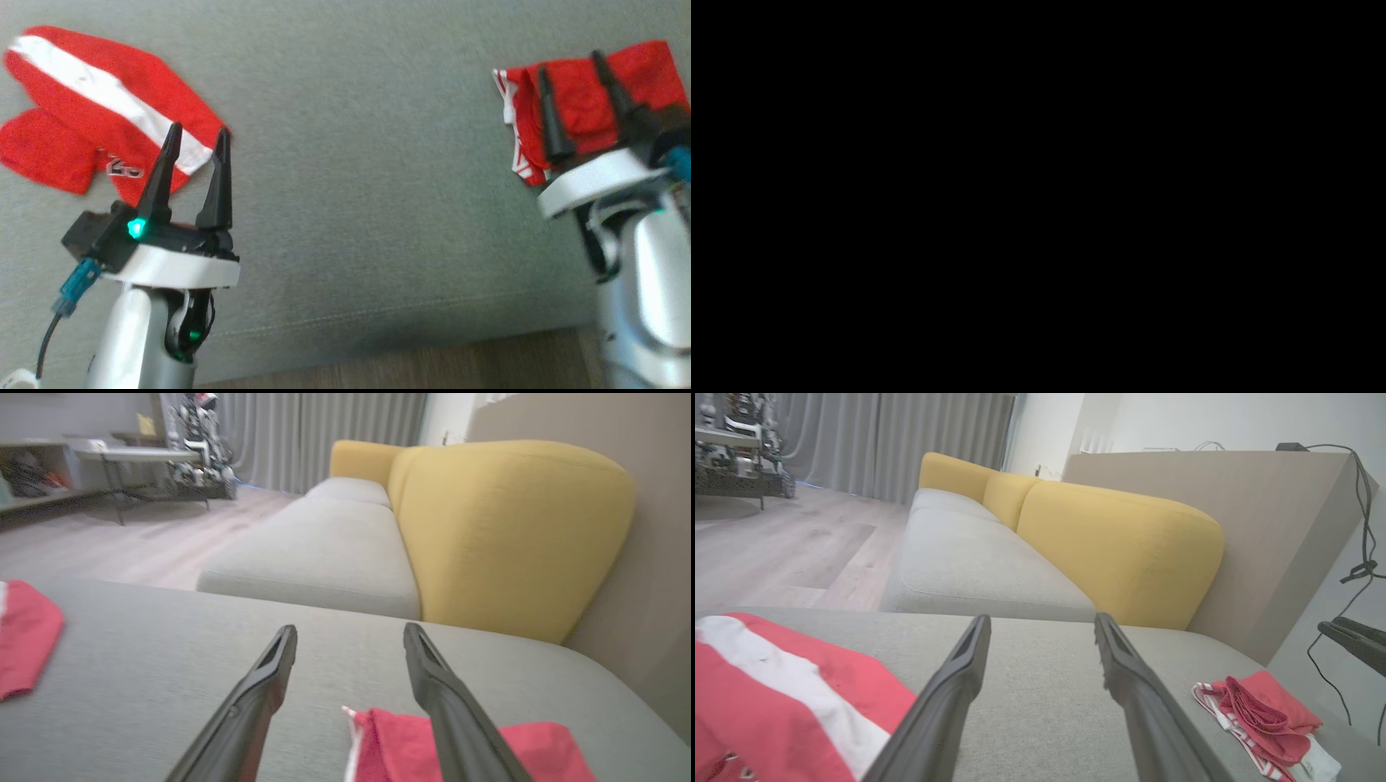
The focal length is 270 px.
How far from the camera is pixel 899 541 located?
1.802 meters

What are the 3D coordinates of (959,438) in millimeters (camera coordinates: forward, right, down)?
(3004, -900, -1637)

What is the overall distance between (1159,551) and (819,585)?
1.260 meters

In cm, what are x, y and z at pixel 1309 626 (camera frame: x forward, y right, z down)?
(74.2, 80.2, 14.0)

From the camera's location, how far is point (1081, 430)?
66.80 inches

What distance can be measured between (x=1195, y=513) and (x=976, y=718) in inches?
29.33

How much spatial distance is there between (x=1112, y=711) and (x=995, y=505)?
6.282 ft

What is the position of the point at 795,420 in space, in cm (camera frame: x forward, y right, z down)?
(245.8, -239.3, -157.5)

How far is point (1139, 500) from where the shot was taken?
2.580ft

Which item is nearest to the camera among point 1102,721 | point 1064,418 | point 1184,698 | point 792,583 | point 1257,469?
point 1102,721

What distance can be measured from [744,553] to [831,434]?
2.178 meters

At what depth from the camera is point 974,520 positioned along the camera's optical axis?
1.274 meters

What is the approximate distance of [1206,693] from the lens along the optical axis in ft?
1.215

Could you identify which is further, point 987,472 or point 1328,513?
point 987,472

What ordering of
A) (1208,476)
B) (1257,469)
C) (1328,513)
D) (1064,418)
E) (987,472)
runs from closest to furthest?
(1328,513), (1257,469), (1208,476), (1064,418), (987,472)

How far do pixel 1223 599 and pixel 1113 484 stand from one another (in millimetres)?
770

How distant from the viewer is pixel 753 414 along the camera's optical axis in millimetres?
1686

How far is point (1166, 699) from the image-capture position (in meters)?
0.067

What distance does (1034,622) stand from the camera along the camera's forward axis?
18.13 inches

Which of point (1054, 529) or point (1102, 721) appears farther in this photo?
point (1054, 529)

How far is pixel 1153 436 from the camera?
143.6 centimetres

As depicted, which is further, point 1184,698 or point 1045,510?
point 1045,510

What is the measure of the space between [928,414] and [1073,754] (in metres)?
3.466
